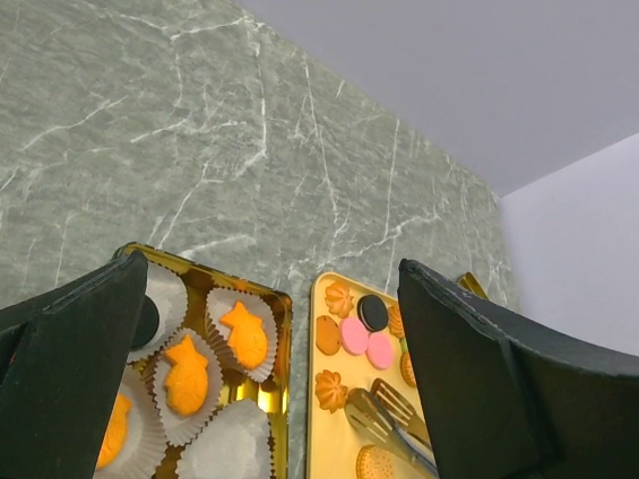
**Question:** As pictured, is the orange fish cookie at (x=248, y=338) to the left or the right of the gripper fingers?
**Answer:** left

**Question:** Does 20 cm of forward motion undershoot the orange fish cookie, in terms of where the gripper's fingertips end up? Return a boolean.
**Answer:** false

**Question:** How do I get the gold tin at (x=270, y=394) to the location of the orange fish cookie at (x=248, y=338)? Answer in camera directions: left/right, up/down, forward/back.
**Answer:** left by 2.2 cm, up by 4.8 cm, forward by 1.4 cm

